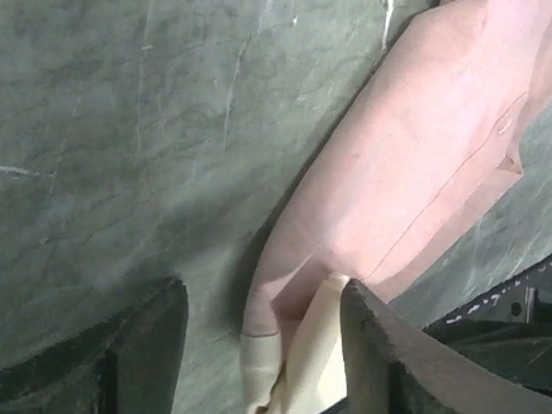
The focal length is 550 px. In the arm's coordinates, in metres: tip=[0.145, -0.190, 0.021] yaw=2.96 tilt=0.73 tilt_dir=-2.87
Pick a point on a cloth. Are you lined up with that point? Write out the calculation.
Cloth: pixel (414, 167)
Where the gripper would land if it went straight down: (228, 259)
Offset right in the picture ≈ 0.062 m
Offset up in the picture ≈ 0.015 m
Picture right, in the arm's axes = (cos(yaw), sin(yaw)) = (cos(2.96), sin(2.96)) = (-0.984, 0.181)
Picture up, in the arm's axes = (-sin(yaw), cos(yaw)) = (-0.181, -0.984)
Move = offset right × picture right + offset up × picture up = 0.062 × (-0.984, 0.181) + 0.015 × (-0.181, -0.984) = (-0.064, -0.004) m
Goal = tip + move = (0.145, -0.190) + (-0.064, -0.004) = (0.081, -0.194) m
Length of the move = √((-0.064)² + (-0.004)²) = 0.064 m
Lined up (within 0.02 m)? 0.064 ≥ 0.02, so no
